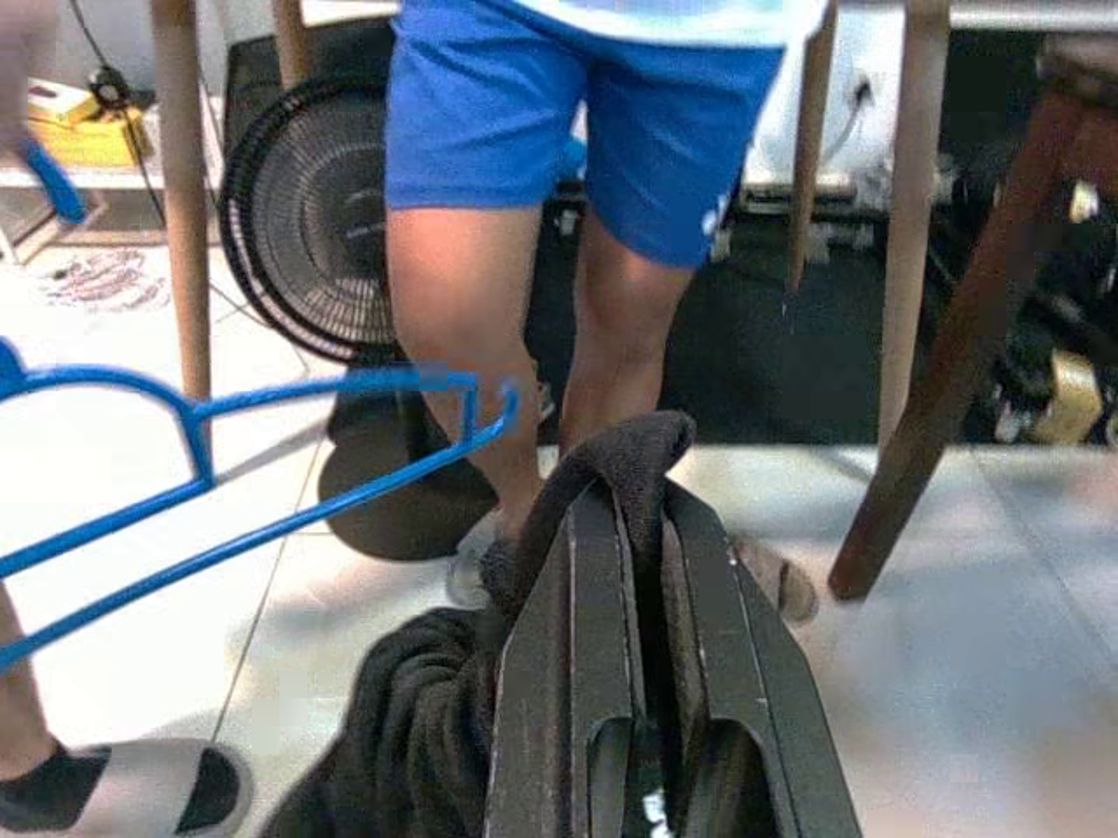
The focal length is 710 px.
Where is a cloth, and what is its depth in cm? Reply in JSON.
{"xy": [491, 77], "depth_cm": 51.8}
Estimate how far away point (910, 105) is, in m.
0.80
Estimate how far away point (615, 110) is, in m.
0.58
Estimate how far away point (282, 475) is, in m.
1.09
